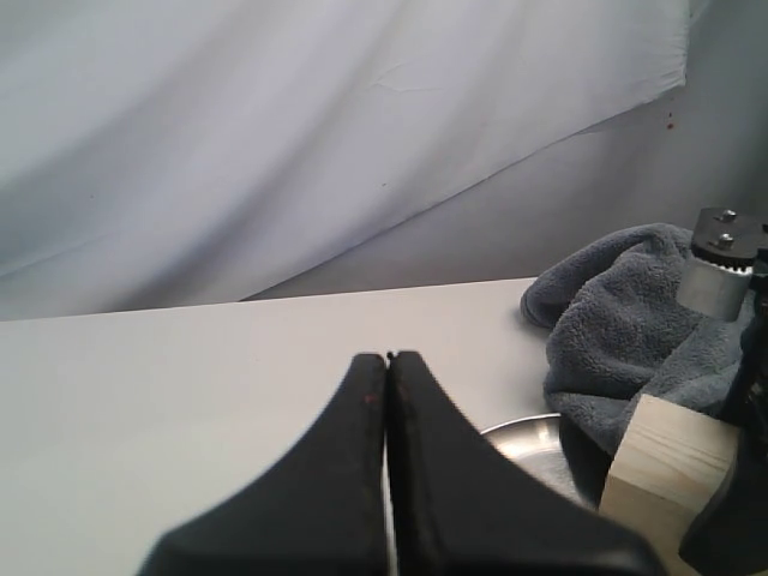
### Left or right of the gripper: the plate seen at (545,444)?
right

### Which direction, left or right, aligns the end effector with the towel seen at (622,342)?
right

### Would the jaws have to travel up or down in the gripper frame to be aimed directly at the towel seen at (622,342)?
down

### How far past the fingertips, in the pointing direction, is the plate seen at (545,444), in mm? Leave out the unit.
185

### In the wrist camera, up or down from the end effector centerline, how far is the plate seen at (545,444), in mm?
down by 149

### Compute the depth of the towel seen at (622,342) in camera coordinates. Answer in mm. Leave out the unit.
344

